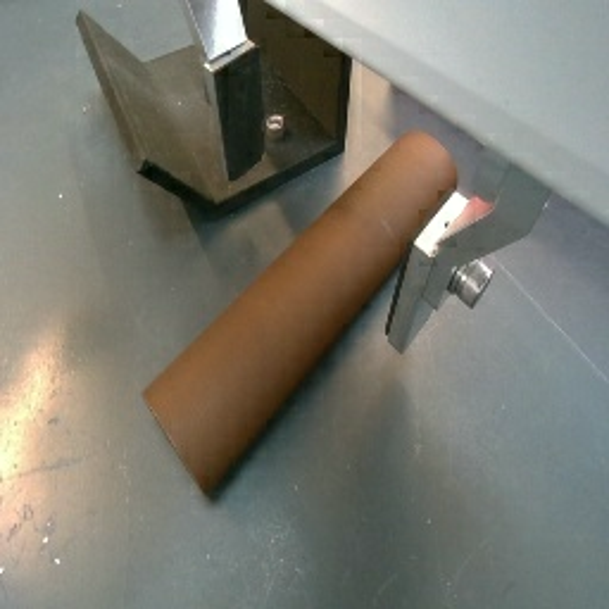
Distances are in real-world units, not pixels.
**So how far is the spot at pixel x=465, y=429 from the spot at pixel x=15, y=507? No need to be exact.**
About 16 cm

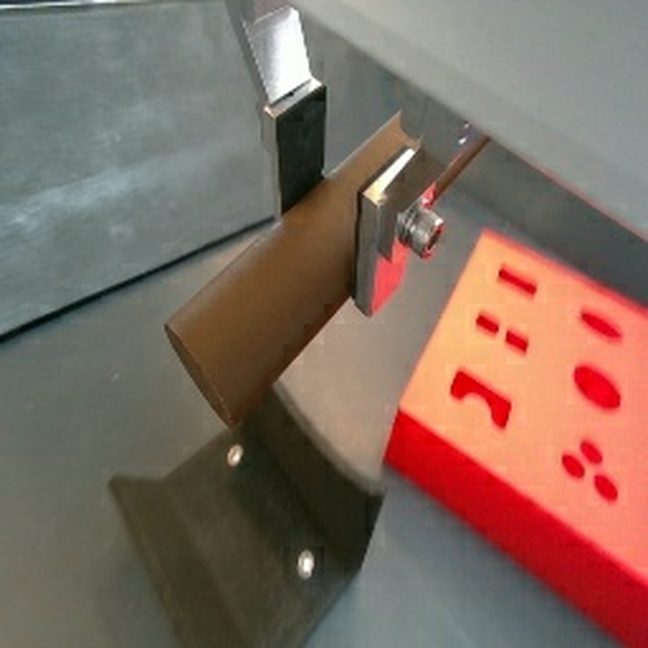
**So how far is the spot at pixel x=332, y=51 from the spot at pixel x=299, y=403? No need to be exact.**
About 41 cm

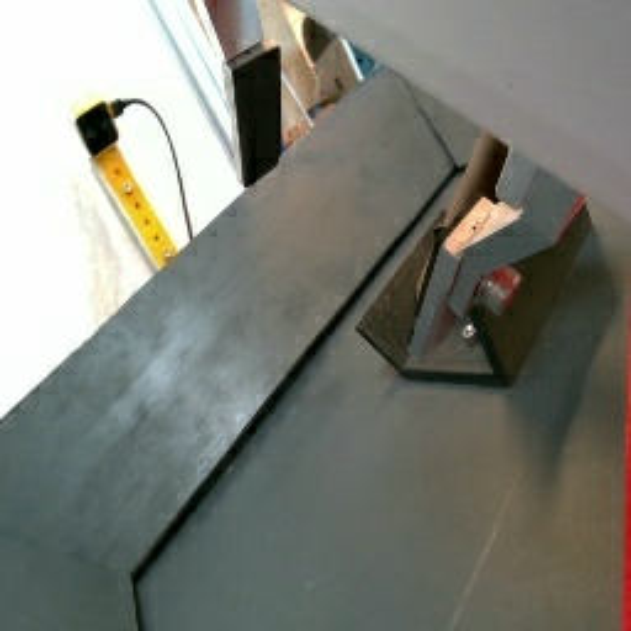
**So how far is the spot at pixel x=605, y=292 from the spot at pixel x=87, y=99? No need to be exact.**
About 53 cm

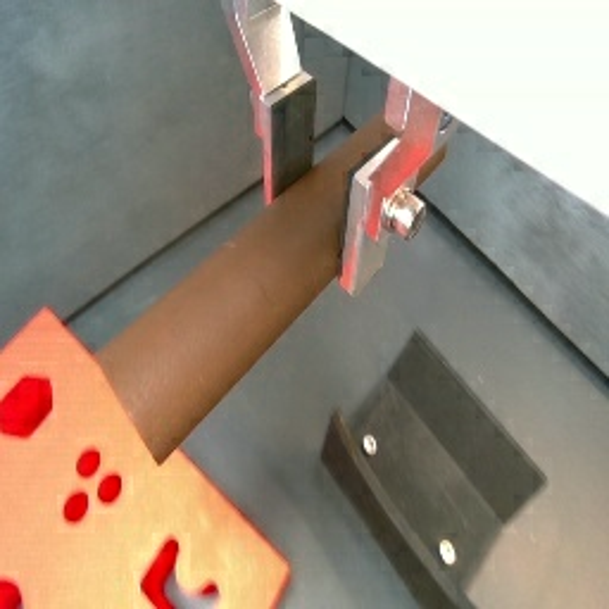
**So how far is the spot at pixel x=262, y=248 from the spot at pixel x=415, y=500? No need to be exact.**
About 22 cm

